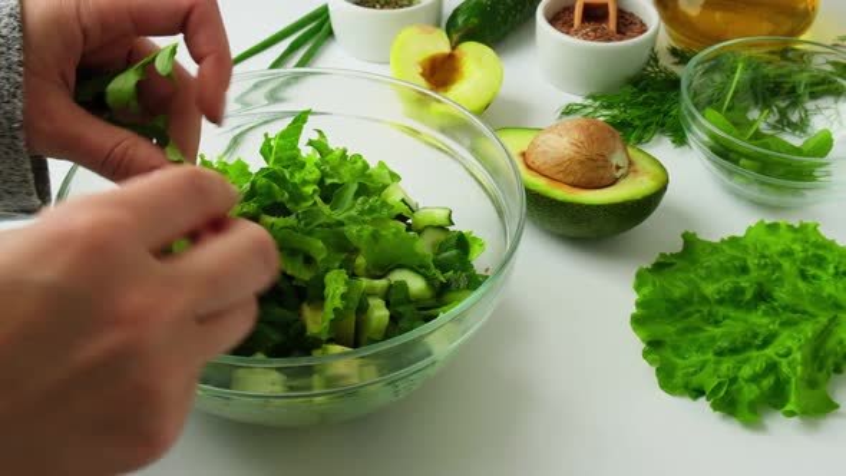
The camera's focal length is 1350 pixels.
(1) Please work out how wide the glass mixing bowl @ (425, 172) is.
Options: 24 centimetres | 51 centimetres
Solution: 24 centimetres
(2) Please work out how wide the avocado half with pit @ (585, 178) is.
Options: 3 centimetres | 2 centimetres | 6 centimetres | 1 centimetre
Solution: 6 centimetres
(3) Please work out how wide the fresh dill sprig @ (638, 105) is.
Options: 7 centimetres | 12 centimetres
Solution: 7 centimetres
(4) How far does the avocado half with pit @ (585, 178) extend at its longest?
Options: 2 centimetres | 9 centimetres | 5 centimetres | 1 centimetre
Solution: 9 centimetres
